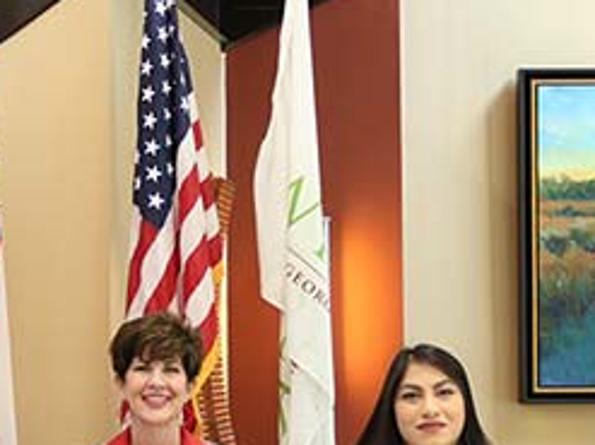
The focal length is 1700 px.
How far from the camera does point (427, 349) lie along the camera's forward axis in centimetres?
377

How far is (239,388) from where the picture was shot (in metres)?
6.80

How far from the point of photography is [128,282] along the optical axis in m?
4.55

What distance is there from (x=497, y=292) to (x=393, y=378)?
11.0 feet

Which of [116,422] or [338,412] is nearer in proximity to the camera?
[116,422]

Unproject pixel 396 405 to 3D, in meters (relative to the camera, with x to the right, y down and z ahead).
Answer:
(0.21, 0.40, 3.73)

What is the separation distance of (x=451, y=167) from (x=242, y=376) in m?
1.22

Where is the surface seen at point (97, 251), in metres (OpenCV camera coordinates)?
(-0.57, 0.08, 4.80)

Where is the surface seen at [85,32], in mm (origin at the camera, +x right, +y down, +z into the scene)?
(-605, -544, 4850)

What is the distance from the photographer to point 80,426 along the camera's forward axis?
477cm

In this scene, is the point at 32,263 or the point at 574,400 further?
the point at 574,400

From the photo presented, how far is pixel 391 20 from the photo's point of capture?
23.0 ft

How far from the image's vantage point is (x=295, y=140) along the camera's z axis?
4789mm

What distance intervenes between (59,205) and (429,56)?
2636 mm

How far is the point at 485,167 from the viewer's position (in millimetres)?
7059

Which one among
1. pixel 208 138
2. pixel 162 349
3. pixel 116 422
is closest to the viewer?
pixel 162 349

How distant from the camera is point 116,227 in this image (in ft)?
15.8

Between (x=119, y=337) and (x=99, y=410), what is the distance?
1.09m

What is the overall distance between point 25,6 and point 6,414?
1.18 m

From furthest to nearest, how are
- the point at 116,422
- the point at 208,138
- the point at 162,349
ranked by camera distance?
the point at 208,138
the point at 116,422
the point at 162,349

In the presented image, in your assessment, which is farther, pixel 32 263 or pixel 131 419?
pixel 32 263

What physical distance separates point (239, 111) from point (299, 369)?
2367mm

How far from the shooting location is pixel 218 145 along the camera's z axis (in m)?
6.75
